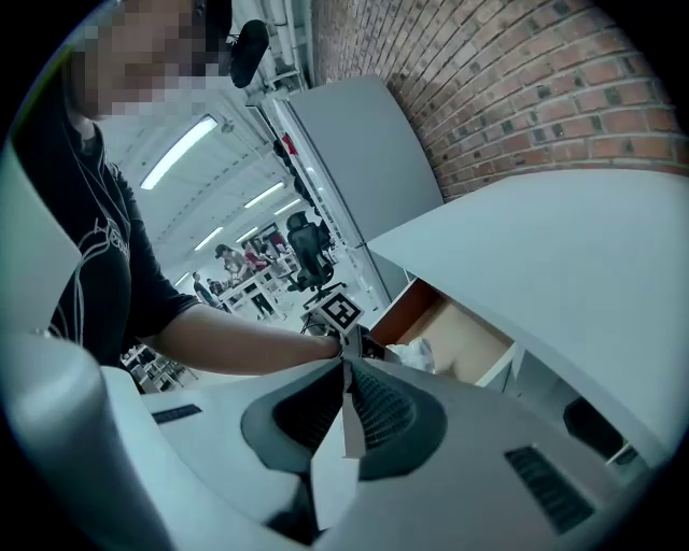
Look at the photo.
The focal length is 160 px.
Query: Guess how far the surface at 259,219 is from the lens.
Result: 3.986 meters
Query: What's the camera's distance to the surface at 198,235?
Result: 3.642 meters
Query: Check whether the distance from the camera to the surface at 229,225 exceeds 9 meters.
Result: no
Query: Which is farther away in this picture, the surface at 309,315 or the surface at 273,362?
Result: the surface at 309,315
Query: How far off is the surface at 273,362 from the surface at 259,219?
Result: 4.669 meters
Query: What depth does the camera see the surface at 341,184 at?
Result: 0.701 meters
